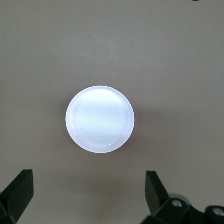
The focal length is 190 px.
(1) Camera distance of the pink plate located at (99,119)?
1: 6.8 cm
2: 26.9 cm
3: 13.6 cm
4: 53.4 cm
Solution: 4
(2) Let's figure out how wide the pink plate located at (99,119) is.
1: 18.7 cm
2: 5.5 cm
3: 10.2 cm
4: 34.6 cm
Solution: 1
